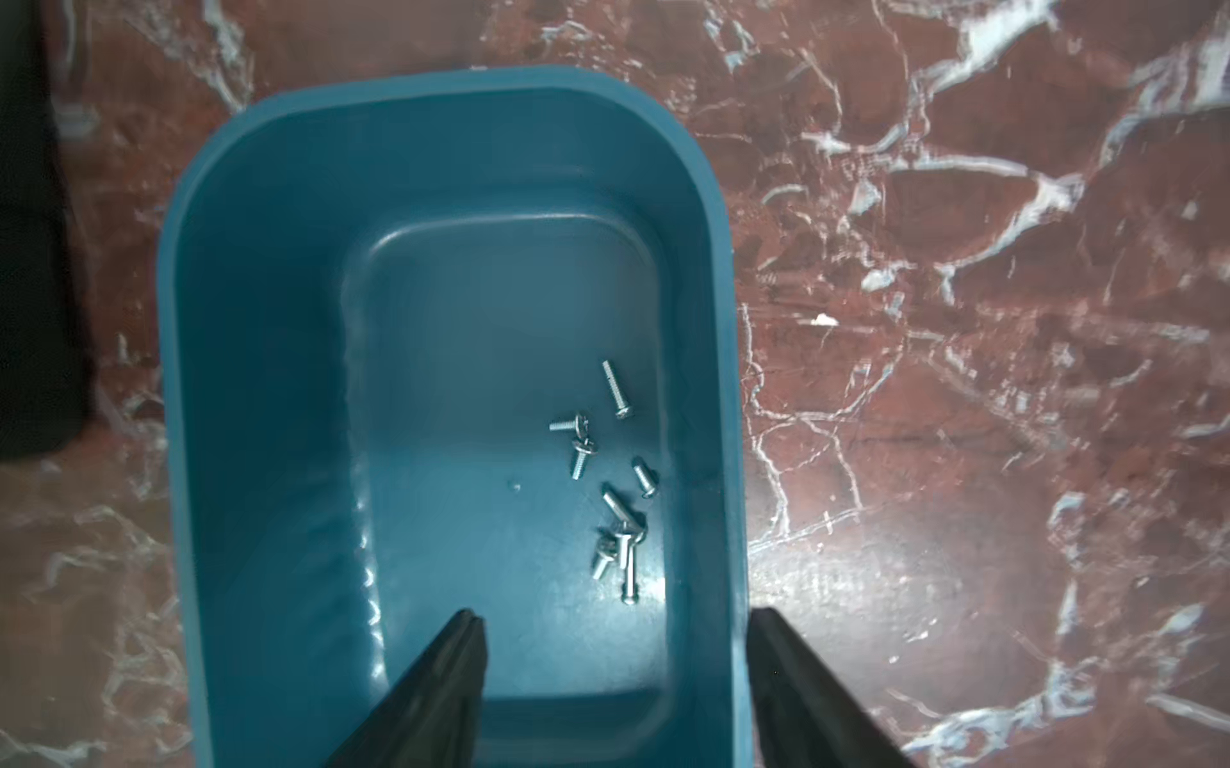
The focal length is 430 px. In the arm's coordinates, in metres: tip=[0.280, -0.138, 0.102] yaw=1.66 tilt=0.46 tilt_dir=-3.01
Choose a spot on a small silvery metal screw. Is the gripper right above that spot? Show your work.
Small silvery metal screw: at (617, 393)
Going straight down, the gripper lands at: (617, 509)
Offset right in the picture ≈ 0.000 m
Offset up in the picture ≈ 0.045 m
Picture right, in the arm's axes = (cos(yaw), sin(yaw)) = (cos(1.66), sin(1.66)) = (-0.089, 0.996)
Picture up, in the arm's axes = (-sin(yaw), cos(yaw)) = (-0.996, -0.089)
Move = offset right * picture right + offset up * picture up = 0.000 * (-0.089, 0.996) + 0.045 * (-0.996, -0.089) = (-0.045, -0.004) m
Goal = tip + move = (0.280, -0.138) + (-0.045, -0.004) = (0.235, -0.142) m
Distance to move = sqrt((-0.045)^2 + (-0.004)^2) = 0.045 m
Lined up (within 0.02 m)? 0.045 >= 0.02, so no
